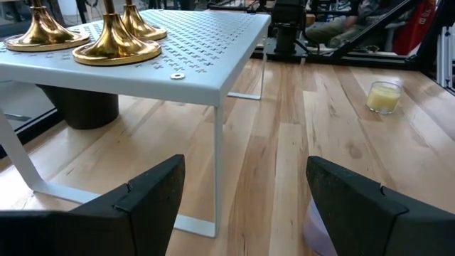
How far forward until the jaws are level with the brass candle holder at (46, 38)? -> 11.9 cm.
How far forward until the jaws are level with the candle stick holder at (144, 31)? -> 15.4 cm.
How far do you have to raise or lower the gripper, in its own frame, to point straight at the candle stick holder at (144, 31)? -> Up: 7.0 cm.
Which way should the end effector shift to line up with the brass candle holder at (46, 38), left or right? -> Left.
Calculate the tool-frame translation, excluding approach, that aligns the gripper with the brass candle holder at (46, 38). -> Left: 17.1 cm, up: 6.3 cm.
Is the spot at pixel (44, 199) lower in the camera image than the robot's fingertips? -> Yes.
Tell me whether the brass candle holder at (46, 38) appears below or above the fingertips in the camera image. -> Above.
